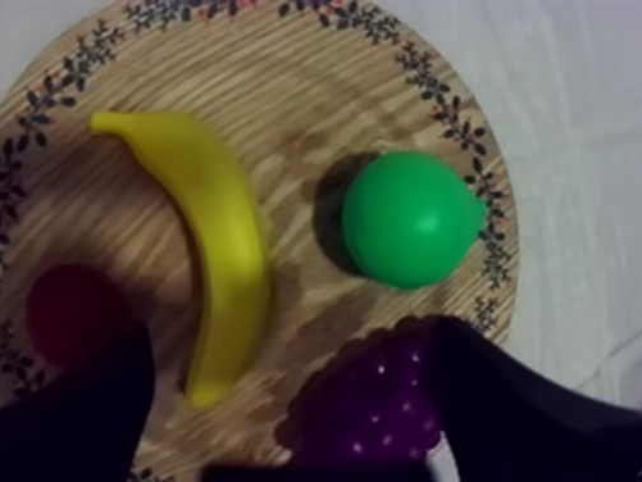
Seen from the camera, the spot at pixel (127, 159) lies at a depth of 23.9 centimetres.
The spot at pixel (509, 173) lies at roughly 31.3 centimetres from the camera.
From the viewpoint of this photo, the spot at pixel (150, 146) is 22.3 centimetres away.
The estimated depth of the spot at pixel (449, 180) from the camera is 23.7 centimetres.
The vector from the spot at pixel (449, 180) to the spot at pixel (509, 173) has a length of 10.0 centimetres.
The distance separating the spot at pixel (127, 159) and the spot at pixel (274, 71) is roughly 9.3 centimetres.
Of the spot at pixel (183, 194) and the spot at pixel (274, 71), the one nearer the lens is the spot at pixel (183, 194).
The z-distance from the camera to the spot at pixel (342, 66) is 27.1 centimetres.
